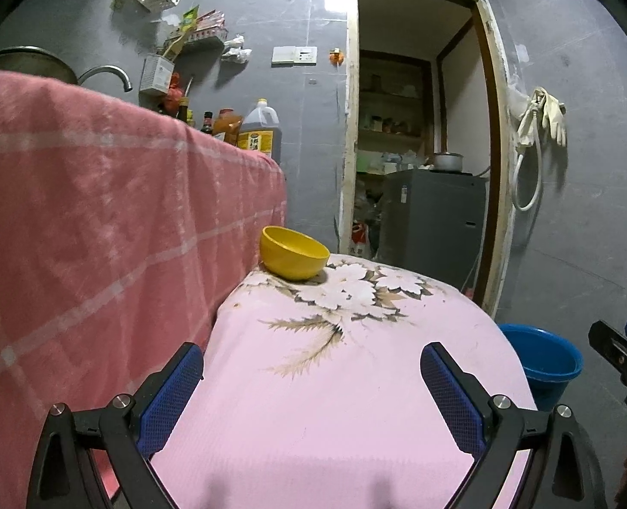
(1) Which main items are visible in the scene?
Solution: The scene contains a yellow bowl, two pink cloths, a jug with a yellow label, a blue tub, a tap, white gloves and a grey appliance.
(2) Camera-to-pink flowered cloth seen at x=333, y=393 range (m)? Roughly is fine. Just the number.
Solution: 0.22
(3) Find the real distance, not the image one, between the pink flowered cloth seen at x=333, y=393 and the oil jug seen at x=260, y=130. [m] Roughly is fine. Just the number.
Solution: 0.76
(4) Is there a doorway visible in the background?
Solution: Yes, there is.
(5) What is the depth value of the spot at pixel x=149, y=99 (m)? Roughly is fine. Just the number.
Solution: 0.73
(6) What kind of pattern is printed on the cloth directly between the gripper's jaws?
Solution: A floral pattern
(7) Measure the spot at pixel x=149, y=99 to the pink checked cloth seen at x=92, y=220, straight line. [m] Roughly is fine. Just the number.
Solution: 0.96
